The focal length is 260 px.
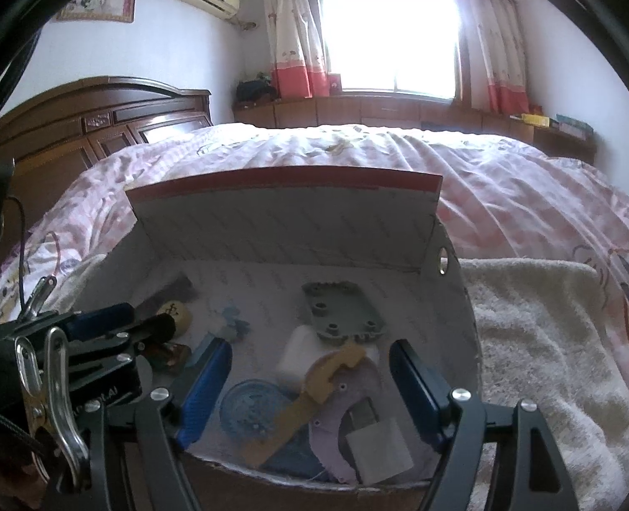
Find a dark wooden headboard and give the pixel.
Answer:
(90, 118)

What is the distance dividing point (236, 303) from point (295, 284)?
50 millimetres

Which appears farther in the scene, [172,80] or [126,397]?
[172,80]

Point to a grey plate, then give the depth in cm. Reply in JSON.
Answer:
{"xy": [341, 311], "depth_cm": 15.7}

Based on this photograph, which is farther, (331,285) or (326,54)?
(326,54)

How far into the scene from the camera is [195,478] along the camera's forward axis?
3.59 inches

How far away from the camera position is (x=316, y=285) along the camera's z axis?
0.607 ft

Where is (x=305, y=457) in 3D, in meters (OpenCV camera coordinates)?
(-0.004, 0.098, 0.096)

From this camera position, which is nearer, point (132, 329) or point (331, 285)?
point (132, 329)

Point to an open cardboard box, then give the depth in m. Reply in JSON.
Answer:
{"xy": [278, 223], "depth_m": 0.198}

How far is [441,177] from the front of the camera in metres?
0.142

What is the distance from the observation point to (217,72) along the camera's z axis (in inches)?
66.67

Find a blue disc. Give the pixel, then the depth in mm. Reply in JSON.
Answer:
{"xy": [253, 411], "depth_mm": 116}

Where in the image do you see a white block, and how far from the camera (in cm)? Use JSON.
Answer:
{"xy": [378, 453], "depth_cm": 8.6}

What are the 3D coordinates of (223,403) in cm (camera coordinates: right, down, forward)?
(-5.2, 8.4, 12.3)

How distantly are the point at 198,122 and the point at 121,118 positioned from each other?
0.648m

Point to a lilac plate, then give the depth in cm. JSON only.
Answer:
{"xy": [326, 439], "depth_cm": 9.8}

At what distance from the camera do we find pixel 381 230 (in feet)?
0.596

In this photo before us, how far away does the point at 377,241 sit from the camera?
190 mm

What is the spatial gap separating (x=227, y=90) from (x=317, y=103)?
32.82 inches

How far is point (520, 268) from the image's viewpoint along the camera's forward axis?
18.2cm

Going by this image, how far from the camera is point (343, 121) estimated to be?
2004 millimetres

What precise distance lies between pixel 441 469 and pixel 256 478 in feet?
0.212
